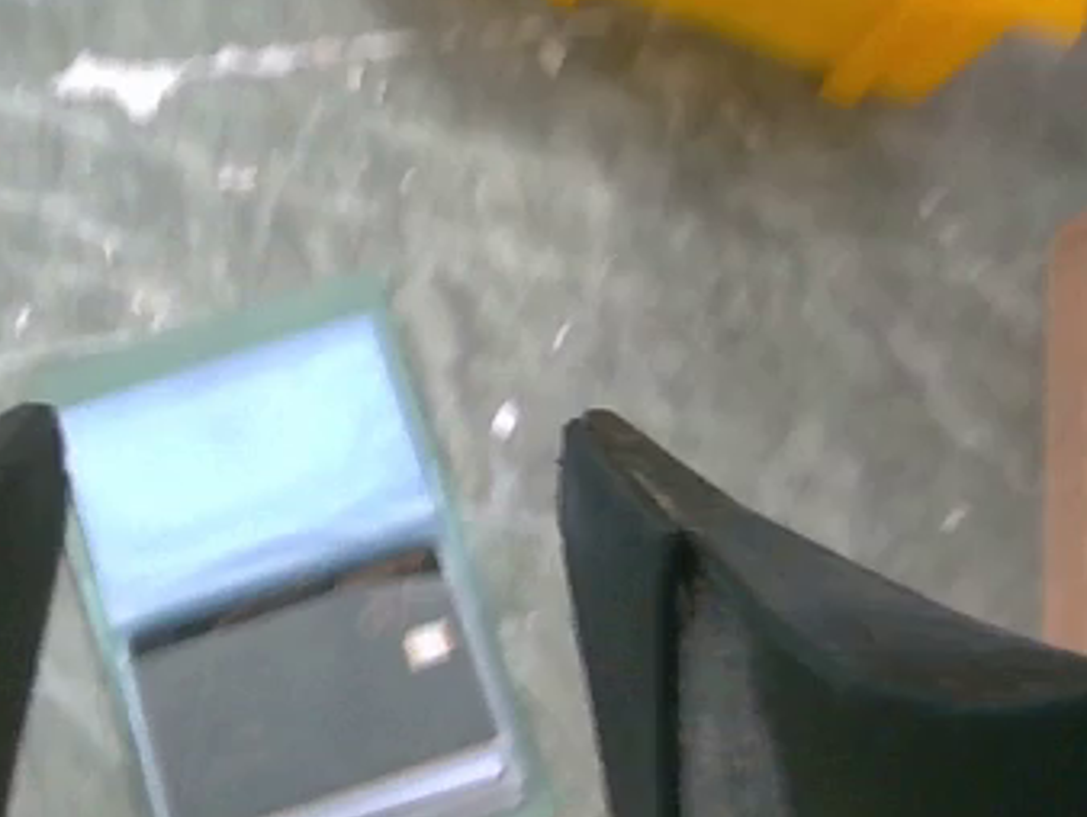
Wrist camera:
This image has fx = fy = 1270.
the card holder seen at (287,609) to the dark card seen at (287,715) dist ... 2.6 cm
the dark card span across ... 5.3 cm
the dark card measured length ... 8.5 cm
